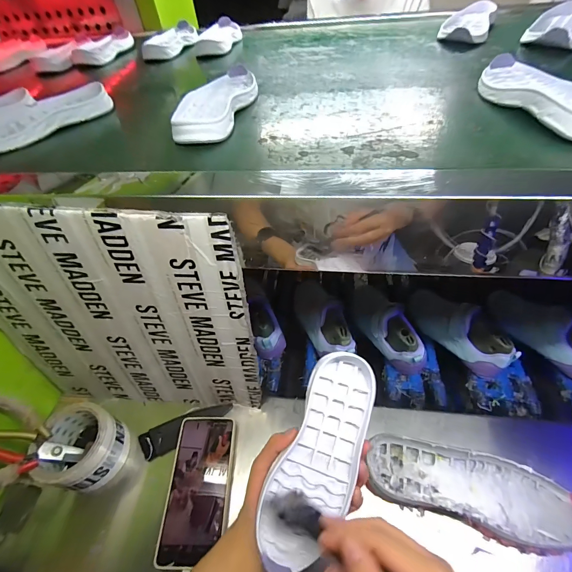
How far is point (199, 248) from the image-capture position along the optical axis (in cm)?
28.4

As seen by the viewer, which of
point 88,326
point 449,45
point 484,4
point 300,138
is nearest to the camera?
point 300,138

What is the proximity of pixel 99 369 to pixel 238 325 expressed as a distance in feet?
0.828

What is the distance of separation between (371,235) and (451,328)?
217mm

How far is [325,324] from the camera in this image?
53.7 centimetres

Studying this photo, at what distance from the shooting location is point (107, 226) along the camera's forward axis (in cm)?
28.6

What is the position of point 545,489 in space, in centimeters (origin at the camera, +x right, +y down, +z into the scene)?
(32.1, 25.1, 37.8)

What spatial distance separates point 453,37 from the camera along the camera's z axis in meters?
0.513

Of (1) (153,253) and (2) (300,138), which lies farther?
(2) (300,138)

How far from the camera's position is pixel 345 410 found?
1.022ft

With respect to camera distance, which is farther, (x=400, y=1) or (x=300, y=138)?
(x=400, y=1)

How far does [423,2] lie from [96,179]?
1277 millimetres

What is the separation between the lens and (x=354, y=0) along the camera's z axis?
1078 millimetres

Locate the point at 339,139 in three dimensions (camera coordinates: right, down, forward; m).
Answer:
(0.057, -0.157, 0.328)

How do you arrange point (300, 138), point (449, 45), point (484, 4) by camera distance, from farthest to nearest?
1. point (484, 4)
2. point (449, 45)
3. point (300, 138)

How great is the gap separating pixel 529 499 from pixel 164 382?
500 millimetres

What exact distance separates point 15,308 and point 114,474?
0.258 m

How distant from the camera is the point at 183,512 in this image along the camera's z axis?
387 mm

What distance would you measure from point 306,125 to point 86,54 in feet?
1.799

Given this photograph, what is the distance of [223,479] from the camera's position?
0.407m

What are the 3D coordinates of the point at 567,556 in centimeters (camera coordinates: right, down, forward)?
(31.7, 30.4, 34.4)

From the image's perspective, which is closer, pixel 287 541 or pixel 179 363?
pixel 287 541

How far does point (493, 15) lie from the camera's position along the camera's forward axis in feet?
1.858
